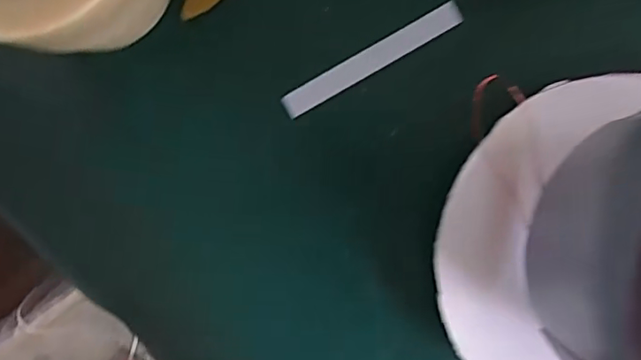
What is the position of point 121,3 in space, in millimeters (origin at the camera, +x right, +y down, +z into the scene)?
(-86, -76, 244)

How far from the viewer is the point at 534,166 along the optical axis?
31.0cm

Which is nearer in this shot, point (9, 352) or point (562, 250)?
point (562, 250)

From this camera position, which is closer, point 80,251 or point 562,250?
point 562,250

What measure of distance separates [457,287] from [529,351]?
58 millimetres

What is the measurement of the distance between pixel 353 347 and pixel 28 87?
24.2 centimetres

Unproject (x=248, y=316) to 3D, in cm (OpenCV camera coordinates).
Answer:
(-4.3, 8.2, 33.6)

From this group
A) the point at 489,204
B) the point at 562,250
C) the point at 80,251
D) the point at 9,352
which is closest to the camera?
the point at 562,250

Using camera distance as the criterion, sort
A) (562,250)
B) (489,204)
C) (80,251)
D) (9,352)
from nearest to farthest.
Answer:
(562,250)
(489,204)
(80,251)
(9,352)

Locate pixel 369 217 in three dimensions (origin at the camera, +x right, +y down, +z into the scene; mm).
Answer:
(28, 22, 328)

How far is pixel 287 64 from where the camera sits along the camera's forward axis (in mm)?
327

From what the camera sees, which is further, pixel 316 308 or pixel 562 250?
pixel 316 308

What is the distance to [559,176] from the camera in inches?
11.15

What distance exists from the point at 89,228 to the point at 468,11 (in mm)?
259

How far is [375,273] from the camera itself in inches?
12.92

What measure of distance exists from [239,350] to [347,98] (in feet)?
0.538

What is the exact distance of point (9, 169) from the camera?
336 millimetres

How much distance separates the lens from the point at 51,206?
33.9cm

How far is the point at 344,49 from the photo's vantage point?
327 mm

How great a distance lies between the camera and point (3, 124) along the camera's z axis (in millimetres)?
332

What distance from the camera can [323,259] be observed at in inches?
12.99

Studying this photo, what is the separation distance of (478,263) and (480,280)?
11mm

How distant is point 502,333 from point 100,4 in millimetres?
265
